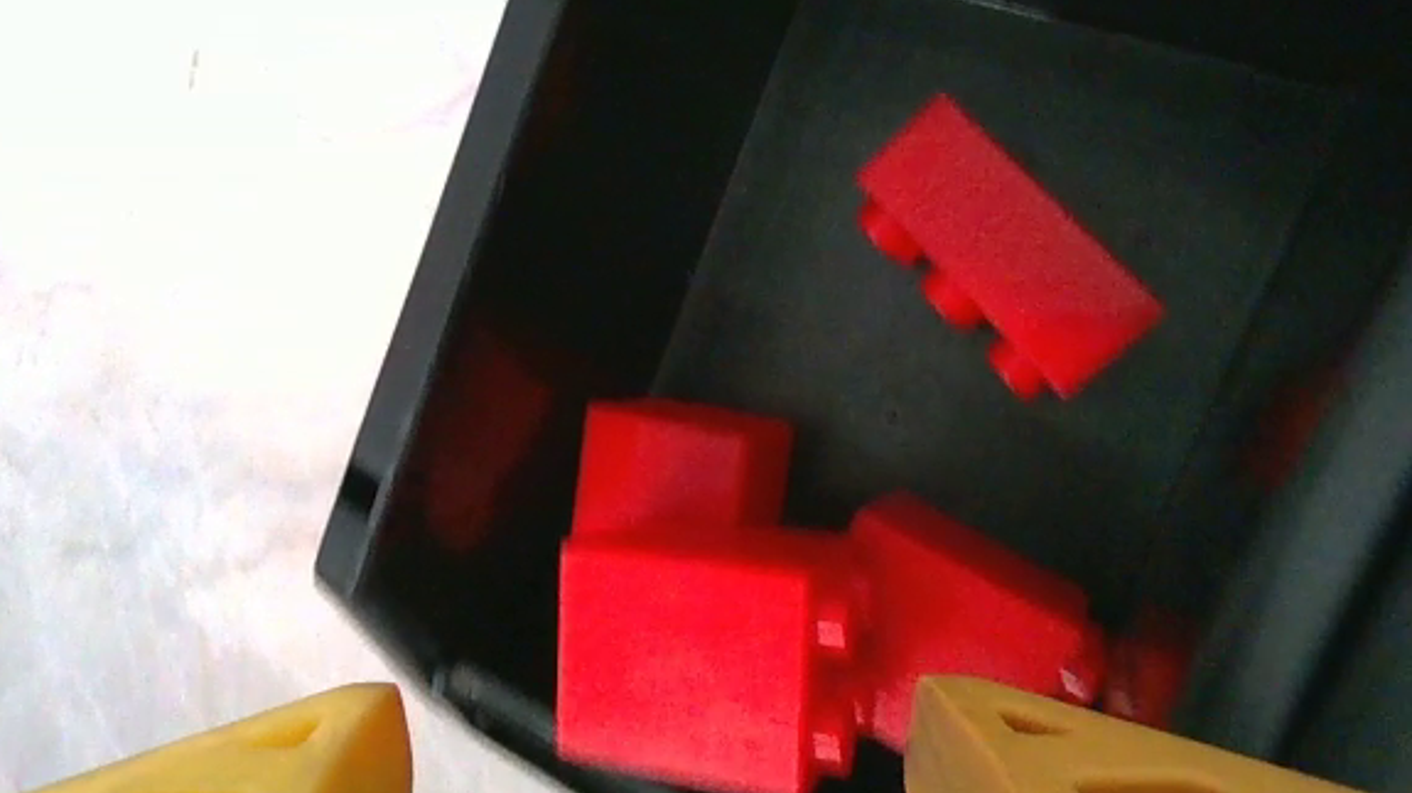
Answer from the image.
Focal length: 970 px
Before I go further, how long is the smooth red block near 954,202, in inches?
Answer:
Probably 1.9 in.
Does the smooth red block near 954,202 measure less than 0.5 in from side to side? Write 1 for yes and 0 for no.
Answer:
0
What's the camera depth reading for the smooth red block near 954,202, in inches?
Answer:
Close to 6.0 in.
